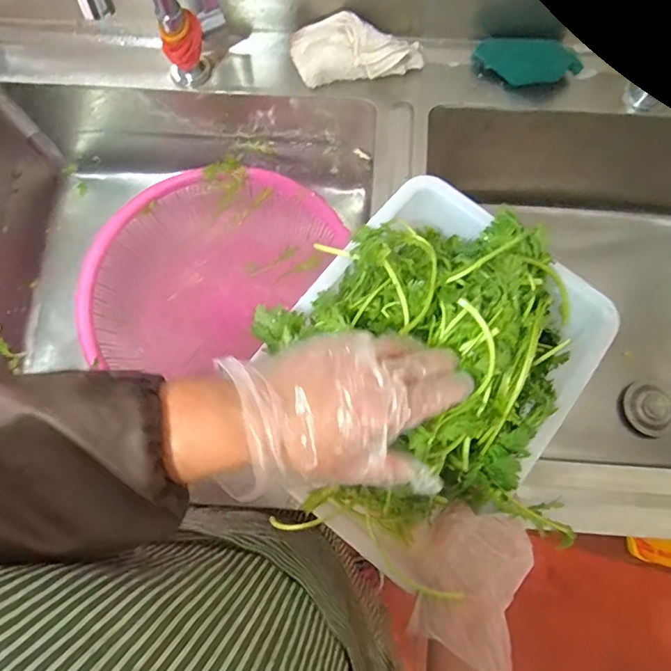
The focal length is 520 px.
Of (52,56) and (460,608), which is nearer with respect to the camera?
(460,608)

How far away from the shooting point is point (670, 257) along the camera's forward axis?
836mm

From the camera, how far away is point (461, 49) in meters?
0.642

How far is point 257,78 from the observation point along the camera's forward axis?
2.235 feet

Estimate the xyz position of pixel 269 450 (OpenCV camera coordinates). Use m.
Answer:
(-0.038, 0.066, 0.295)

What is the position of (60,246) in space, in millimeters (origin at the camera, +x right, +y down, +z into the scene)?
(-422, -137, 790)

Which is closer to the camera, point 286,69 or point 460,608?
point 460,608

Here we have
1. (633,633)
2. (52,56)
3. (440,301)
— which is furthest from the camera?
(633,633)

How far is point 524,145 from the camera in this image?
2.324 feet

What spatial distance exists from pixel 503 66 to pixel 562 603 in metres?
1.209

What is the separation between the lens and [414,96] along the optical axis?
0.641 metres

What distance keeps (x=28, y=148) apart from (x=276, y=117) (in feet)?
1.215

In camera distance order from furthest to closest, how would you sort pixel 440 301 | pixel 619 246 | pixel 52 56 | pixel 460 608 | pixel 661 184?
pixel 619 246 → pixel 661 184 → pixel 52 56 → pixel 440 301 → pixel 460 608

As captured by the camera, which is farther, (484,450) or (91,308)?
(91,308)

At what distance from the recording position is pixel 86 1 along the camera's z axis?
336 millimetres

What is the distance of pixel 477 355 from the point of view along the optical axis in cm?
39.5

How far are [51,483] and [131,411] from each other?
53mm

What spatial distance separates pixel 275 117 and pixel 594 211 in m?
0.543

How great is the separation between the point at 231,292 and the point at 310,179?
0.198m

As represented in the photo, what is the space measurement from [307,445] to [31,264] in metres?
0.659

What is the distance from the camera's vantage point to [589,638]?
47.66 inches

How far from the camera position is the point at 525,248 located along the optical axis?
0.460 metres

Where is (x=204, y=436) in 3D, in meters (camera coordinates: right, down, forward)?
(-0.074, 0.056, 0.289)
